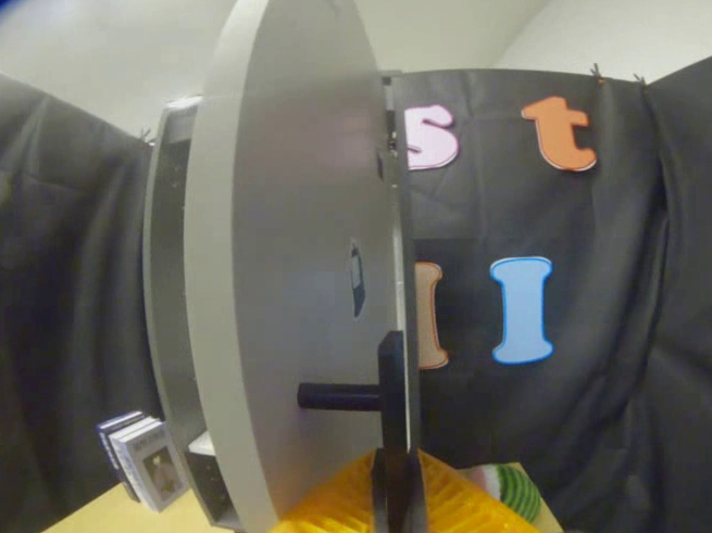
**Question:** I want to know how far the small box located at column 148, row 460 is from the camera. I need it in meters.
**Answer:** about 0.597 m

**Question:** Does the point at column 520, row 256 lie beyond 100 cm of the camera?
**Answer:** no

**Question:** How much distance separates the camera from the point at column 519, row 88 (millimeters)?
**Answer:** about 722 mm

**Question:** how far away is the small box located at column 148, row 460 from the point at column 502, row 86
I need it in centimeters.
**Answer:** about 132.9 cm

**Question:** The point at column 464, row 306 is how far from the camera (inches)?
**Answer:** about 30.1 in

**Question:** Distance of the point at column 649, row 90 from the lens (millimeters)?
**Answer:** about 583 mm

